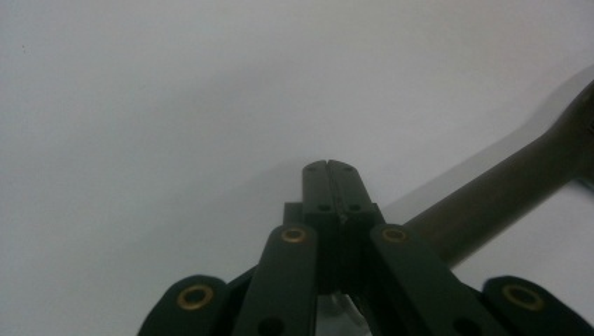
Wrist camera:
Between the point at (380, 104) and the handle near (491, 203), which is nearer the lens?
the handle near (491, 203)

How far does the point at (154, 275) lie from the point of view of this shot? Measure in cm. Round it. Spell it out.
eleven centimetres

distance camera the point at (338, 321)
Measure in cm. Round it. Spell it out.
eight centimetres

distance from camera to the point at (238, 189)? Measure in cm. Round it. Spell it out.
twelve centimetres

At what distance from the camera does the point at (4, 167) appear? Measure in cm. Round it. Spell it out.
twelve centimetres

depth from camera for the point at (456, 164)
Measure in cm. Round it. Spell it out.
thirteen centimetres

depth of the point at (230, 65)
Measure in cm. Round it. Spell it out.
fourteen centimetres

